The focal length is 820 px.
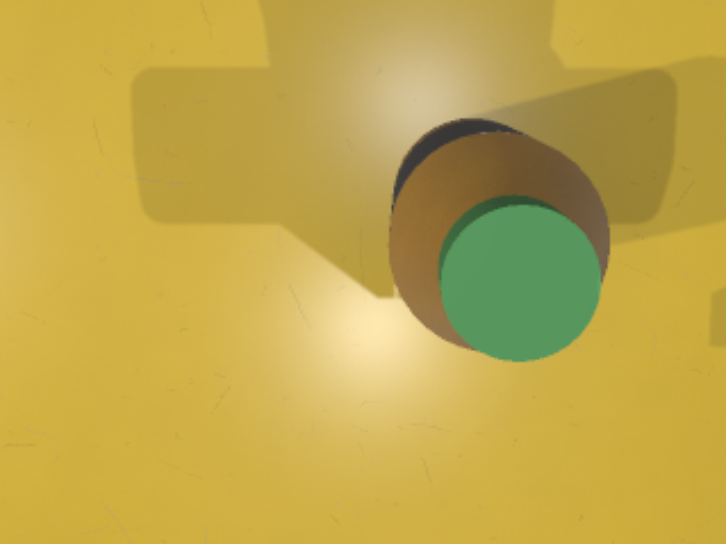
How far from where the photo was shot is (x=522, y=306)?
5.97 inches

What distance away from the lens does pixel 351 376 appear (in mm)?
277

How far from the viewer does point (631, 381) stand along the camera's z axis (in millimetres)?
273

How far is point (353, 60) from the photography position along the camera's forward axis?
0.829ft

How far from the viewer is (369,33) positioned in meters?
0.251

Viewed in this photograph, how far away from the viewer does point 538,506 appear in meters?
0.285

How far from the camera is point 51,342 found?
0.917 ft
